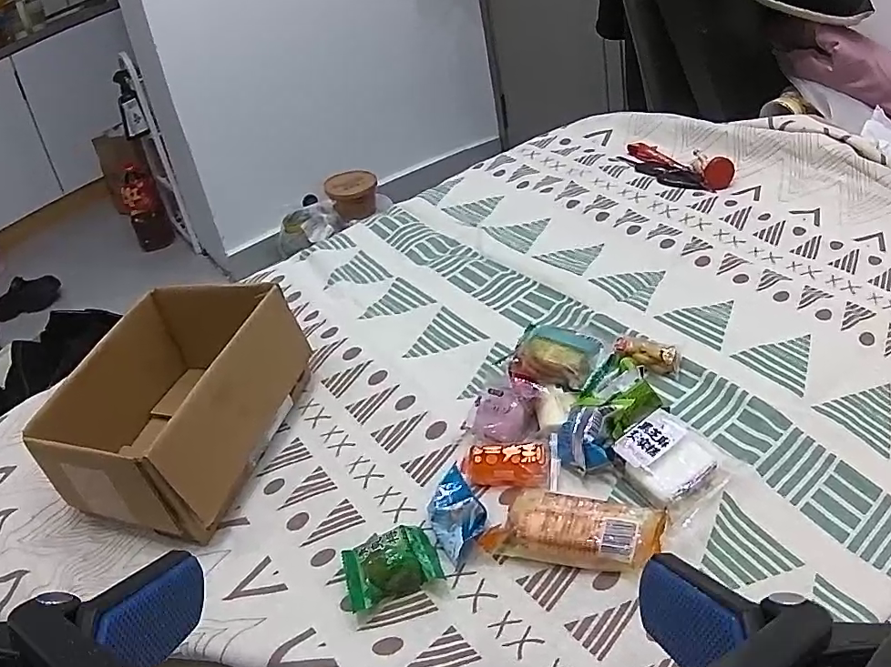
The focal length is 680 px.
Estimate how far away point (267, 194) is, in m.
1.663
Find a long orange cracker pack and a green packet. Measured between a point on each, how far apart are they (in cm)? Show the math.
Long orange cracker pack: pixel (574, 530), depth ≈ 37.3 cm
Green packet: pixel (392, 567), depth ≈ 38.2 cm
Difference in the image plane ≈ 10.5 cm
Depth difference = 38.2 - 37.3 = 0.9 cm
Distance = √(difference in the image plane² + depth difference²) = √(10.5² + 0.9²) = 10.5 cm
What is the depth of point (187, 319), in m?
0.603
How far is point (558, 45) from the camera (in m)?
1.577
